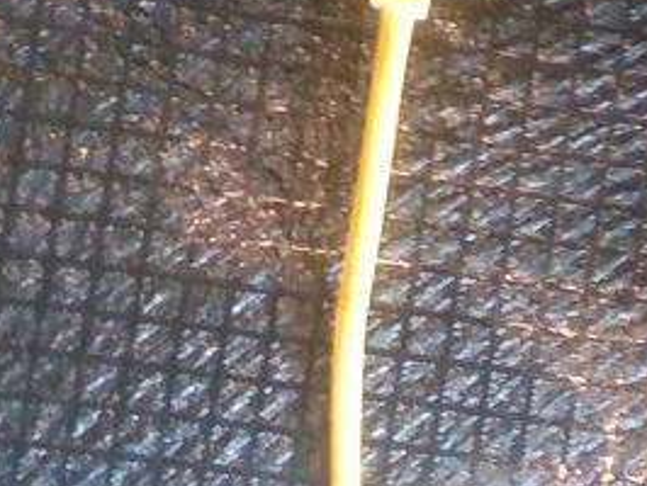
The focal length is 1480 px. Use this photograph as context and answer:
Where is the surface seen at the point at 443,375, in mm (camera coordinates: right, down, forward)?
(24, 27, 299)

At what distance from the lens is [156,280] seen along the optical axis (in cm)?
29.5

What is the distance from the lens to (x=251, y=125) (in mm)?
295

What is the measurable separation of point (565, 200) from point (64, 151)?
0.101 metres

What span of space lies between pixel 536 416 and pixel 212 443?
65 millimetres

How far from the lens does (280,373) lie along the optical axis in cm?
29.7

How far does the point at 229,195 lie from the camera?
0.969 feet

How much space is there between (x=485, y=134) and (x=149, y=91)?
6.8cm

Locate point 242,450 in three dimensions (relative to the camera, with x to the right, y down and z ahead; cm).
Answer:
(-1.6, 4.1, 29.7)

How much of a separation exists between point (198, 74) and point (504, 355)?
0.084 metres

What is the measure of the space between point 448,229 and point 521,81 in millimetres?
34

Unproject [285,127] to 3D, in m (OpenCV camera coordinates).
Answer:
(-0.008, -0.023, 0.296)

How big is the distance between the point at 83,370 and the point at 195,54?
0.217 feet

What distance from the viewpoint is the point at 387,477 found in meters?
0.299

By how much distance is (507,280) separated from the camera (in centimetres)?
29.9

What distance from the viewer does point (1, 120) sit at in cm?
29.1

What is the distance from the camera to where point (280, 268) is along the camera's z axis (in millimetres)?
296

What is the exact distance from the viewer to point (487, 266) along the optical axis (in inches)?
11.77
